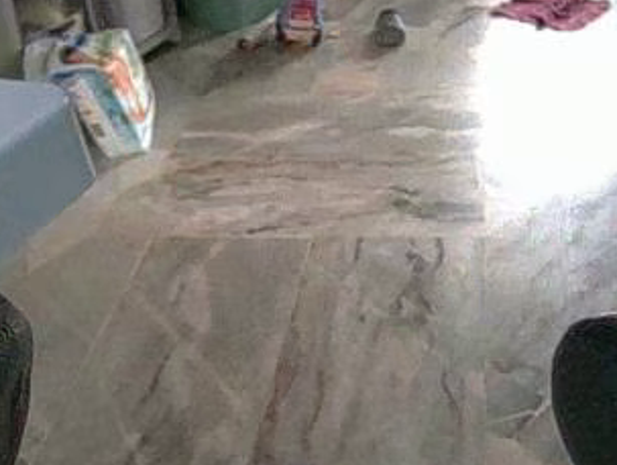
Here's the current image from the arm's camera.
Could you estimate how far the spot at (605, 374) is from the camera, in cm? It's 9.3 centimetres away.
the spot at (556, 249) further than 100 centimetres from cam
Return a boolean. true
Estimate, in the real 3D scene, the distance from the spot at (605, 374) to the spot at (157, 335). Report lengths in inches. Looks like 48.9 inches.
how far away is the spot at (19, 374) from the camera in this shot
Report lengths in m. That's 0.092 metres.
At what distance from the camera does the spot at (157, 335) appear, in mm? 1296 millimetres or so.
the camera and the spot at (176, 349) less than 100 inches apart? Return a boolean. true
